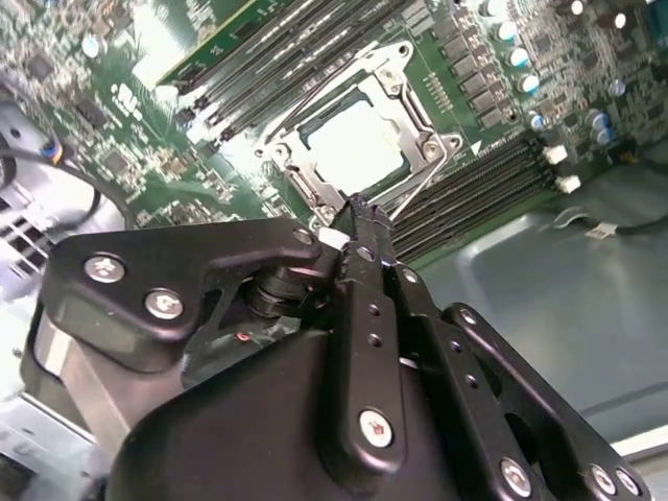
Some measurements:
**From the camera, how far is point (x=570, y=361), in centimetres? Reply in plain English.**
Close to 16.7 cm.

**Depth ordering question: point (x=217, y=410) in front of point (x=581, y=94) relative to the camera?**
Yes

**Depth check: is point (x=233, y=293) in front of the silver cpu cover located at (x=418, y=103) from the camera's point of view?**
Yes

